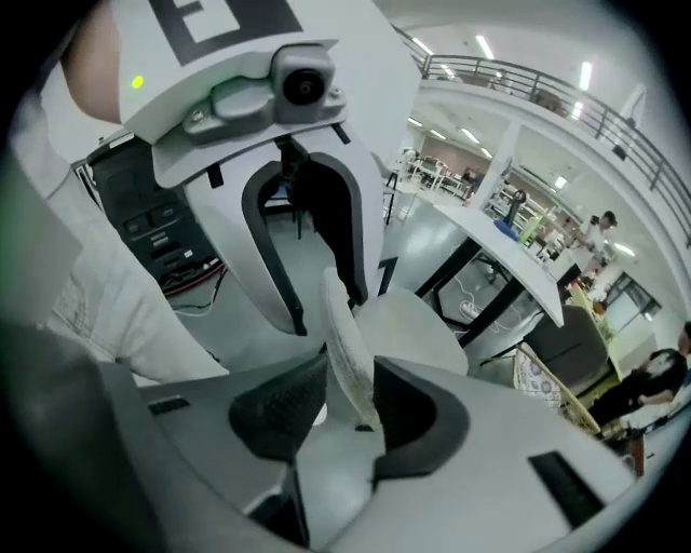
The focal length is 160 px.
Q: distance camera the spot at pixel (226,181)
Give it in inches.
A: 2.9 inches
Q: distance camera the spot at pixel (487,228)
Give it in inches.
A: 27.2 inches
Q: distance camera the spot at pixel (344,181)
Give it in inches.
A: 3.9 inches
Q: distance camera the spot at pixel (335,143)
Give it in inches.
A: 3.7 inches
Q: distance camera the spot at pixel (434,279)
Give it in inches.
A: 36.4 inches
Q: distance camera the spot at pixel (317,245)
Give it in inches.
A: 61.5 inches
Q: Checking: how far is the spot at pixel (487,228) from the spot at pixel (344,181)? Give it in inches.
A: 37.9 inches
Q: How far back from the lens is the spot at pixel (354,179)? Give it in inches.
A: 4.0 inches
